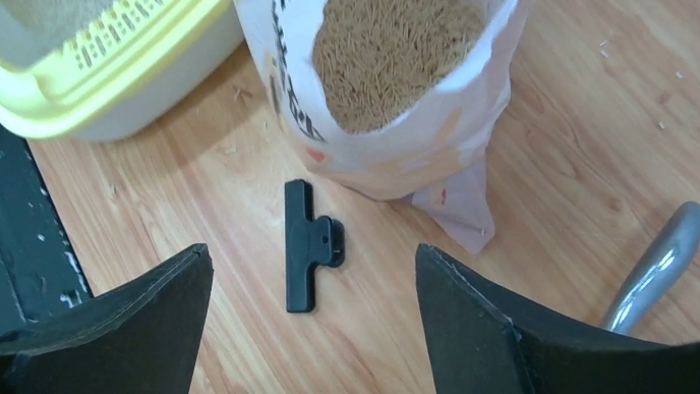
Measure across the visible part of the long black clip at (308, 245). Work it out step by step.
True span ≈ 4.4 cm
Edge pixels: (286, 246), (344, 245)
Span in the image = √((344 - 286)² + (246 - 245)²) = 58 px
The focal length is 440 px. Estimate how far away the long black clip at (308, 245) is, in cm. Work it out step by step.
Depth = focal length × true span / span in the image = 440 × 4.4 / 58 = 33.4 cm
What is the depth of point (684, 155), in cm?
28.9
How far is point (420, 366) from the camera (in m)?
0.300
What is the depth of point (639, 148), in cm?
29.6
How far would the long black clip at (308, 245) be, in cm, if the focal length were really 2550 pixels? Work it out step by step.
Depth = focal length × true span / span in the image = 2550 × 4.4 / 58 = 193.4 cm
